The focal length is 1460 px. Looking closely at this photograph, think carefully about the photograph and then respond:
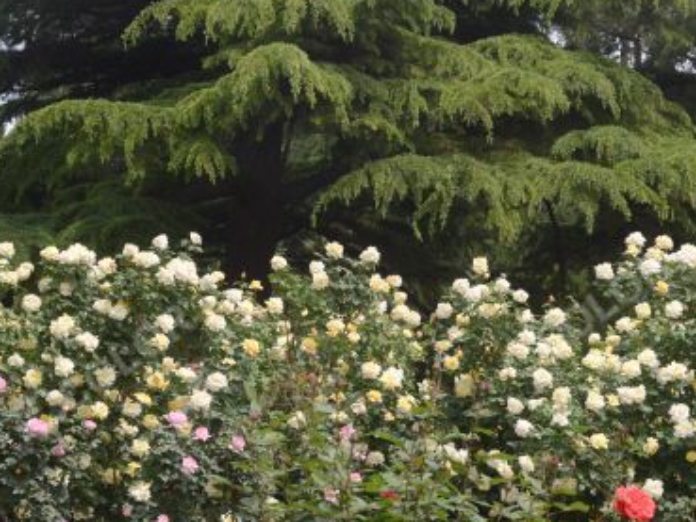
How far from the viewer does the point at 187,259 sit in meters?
7.90

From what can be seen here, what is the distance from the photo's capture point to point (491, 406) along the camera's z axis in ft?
23.0

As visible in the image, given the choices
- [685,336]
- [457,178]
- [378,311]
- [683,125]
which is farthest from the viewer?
[683,125]

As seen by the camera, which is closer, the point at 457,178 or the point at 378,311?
the point at 378,311

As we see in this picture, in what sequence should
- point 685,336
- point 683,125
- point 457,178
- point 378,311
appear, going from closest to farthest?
point 685,336 < point 378,311 < point 457,178 < point 683,125

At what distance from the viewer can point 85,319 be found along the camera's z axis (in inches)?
299

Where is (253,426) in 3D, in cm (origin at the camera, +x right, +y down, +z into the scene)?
(-26, 46, 403)

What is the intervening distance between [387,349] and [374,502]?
4865 millimetres

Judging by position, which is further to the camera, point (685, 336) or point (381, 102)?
point (381, 102)

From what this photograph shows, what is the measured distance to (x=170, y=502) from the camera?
7333 millimetres

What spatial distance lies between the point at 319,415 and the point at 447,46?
990 centimetres

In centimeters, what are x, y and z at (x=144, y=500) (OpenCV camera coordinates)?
(-99, 117, 714)

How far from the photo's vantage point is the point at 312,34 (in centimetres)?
1290

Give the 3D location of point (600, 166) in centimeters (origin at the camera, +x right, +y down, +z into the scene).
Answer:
(207, -77, 1200)

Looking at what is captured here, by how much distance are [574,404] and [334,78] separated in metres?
5.29

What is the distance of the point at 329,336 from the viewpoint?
314 inches

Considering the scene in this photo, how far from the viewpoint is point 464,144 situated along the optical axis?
42.0 feet

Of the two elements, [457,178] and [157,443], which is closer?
[157,443]

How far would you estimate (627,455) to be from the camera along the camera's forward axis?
641 cm

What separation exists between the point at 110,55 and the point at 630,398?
31.3 feet

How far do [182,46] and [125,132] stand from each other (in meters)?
3.10

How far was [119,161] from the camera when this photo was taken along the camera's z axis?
13801mm

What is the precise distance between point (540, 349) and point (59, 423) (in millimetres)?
2390
